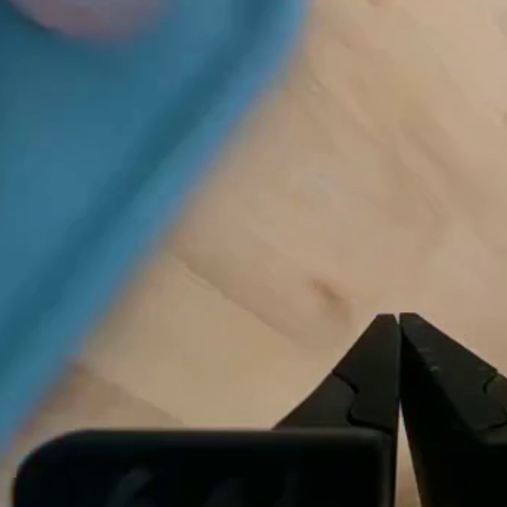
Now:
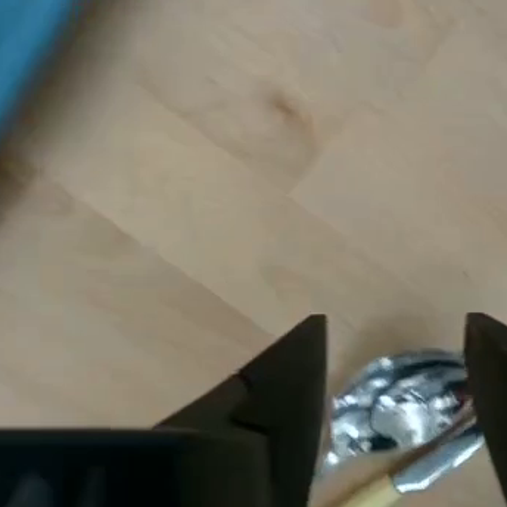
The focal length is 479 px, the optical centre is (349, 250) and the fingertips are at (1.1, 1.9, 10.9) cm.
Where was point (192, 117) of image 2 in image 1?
[248, 306]
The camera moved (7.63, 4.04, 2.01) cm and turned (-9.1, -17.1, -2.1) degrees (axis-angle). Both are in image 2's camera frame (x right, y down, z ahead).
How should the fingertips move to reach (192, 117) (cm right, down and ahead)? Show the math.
In image 1: (248, 306)
Lens distortion: small
Corrected for the turn = (248, 306) rotated by (9.1, 17.1, 2.1) degrees = (392, 228)
Disparity in x = 392 − 192 = 200 px
Pixels from centre = 392 − 349 = 43 px
Depth = (focal length × move right − pixels from centre × move ahead) ÷ disparity = (479 × 7.63 − 43 × 2.01) ÷ 200 = (3654.77 − 86.43) ÷ 200 = 3568.34 ÷ 200 = 17.8 cm
Right of the camera = (x − centre x) × depth ÷ focal length = (192 − 349) × 17.8 ÷ 479 = -5.8 cm
Down from the camera = (y − centre y) × depth ÷ focal length = (117 − 250) × 17.8 ÷ 479 = -4.9 cm
From the fingertips = (right, down, depth) − fingertips = (-5.8, -4.9, 17.8) − (1.1, 1.9, 10.9) = (-6.9, -6.8, 6.9) cm
Would closing now pinch that exact spot? no
